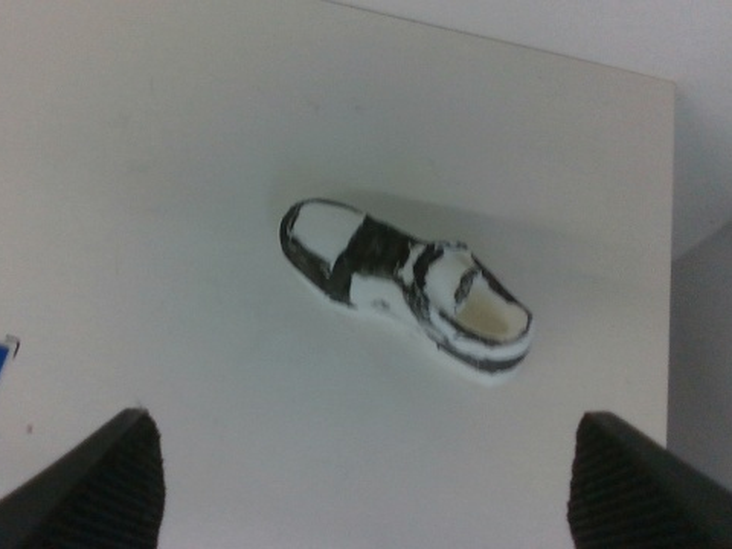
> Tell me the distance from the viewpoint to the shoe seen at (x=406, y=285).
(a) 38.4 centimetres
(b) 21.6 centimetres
a
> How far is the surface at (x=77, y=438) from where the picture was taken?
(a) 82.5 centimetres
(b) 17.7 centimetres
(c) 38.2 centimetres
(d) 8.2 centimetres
c
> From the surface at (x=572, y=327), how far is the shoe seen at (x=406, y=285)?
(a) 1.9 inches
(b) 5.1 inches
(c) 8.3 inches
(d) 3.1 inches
b
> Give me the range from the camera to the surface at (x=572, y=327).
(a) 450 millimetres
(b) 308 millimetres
a
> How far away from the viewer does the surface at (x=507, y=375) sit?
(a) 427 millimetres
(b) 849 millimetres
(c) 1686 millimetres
a
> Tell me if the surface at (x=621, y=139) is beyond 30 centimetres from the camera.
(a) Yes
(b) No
a
